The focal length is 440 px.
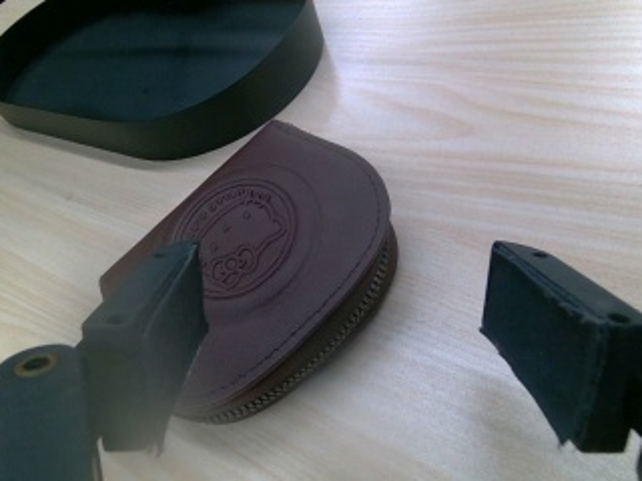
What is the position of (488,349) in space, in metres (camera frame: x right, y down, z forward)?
(0.053, 0.035, 0.140)

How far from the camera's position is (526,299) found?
0.278ft

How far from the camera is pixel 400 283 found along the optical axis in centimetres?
16.1

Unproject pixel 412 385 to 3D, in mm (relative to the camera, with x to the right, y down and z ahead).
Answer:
(29, 46, 140)

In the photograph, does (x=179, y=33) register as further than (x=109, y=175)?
Yes

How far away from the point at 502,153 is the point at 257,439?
5.64 inches

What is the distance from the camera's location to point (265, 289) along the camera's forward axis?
14.2cm

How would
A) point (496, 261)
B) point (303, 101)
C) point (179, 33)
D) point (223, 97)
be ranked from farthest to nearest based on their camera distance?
point (179, 33) → point (303, 101) → point (223, 97) → point (496, 261)

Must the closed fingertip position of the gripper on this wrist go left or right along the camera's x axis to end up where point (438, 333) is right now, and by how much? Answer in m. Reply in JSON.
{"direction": "right", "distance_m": 0.034}

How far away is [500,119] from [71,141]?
0.258 metres

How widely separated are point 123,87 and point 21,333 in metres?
0.182

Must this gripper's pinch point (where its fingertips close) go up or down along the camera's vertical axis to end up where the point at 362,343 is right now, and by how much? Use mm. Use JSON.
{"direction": "down", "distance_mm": 29}

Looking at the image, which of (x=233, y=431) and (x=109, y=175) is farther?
(x=109, y=175)

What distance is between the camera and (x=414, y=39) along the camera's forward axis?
23.6 centimetres

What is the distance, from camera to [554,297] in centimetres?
7.6

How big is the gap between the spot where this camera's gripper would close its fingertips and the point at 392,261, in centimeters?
5.1

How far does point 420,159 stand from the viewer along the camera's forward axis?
19.0 centimetres

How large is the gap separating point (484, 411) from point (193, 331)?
91 millimetres

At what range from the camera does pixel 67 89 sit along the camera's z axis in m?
0.328

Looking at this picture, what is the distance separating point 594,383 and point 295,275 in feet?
0.292

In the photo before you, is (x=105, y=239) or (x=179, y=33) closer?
(x=105, y=239)

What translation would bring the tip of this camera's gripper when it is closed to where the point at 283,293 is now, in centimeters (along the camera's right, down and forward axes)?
(-1.7, 1.1, 2.7)

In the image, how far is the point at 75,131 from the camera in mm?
262

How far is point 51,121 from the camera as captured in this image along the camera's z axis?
0.268 meters

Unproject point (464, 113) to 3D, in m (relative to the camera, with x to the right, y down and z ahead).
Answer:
(0.064, -0.057, 0.197)

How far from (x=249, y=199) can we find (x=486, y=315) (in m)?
0.094

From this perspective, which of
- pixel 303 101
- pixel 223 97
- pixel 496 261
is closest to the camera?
pixel 496 261
